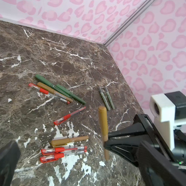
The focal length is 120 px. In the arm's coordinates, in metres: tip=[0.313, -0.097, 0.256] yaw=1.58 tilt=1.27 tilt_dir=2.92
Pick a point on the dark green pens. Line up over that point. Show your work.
Dark green pens: pixel (61, 89)
Going straight down, the gripper lands at: (3, 175)
Offset right in the image ≈ 0.101 m
Offset up in the image ≈ 0.234 m
Image right, in the arm's axes = (cos(yaw), sin(yaw)) = (cos(1.58), sin(1.58)) = (-0.009, 1.000)
Image up, in the arm's axes = (-sin(yaw), cos(yaw)) = (-1.000, -0.009)
Move = offset right · image right + offset up · image up = 0.101 · (-0.009, 1.000) + 0.234 · (-1.000, -0.009) = (-0.235, 0.099) m
New position = tip + move = (0.313, -0.097) + (-0.235, 0.099) = (0.078, 0.002) m
Length of the move = √((-0.235)² + 0.099²) = 0.255 m
Lined up before the move (within 0.02 m)? 0.255 ≥ 0.02, so no
